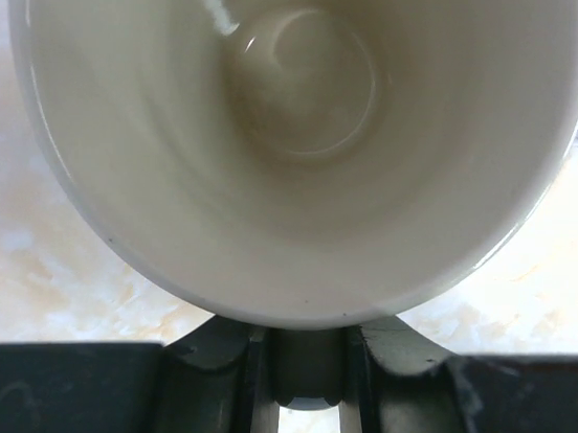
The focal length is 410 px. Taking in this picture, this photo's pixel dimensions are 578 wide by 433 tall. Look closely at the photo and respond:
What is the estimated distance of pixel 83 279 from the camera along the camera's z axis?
0.754 feet

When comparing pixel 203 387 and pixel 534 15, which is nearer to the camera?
pixel 203 387

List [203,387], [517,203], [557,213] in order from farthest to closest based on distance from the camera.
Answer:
[557,213]
[517,203]
[203,387]

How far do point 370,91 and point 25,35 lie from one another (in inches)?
4.89

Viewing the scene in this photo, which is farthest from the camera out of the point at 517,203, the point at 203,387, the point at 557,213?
the point at 557,213

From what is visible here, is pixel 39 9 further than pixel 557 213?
No

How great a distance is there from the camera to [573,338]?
27.6cm

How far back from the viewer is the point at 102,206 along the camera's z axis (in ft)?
0.263

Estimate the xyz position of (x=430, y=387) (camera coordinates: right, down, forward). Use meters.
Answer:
(0.011, 0.013, 0.031)

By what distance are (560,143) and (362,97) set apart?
0.105 meters

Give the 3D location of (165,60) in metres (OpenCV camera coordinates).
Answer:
(-0.034, -0.044, 0.116)

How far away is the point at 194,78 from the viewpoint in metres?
0.133

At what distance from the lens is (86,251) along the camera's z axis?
8.81 inches

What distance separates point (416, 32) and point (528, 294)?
21.0 centimetres

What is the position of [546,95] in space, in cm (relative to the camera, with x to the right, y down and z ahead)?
(5.0, -2.4, 7.7)

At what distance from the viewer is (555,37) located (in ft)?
0.247

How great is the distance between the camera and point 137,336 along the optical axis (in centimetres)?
24.6

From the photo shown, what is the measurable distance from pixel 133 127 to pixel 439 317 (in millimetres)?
225

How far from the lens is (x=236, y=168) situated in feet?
0.446

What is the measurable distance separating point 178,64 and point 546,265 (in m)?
0.247

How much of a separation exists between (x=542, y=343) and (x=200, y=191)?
0.909 feet

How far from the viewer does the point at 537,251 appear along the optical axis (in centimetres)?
24.7
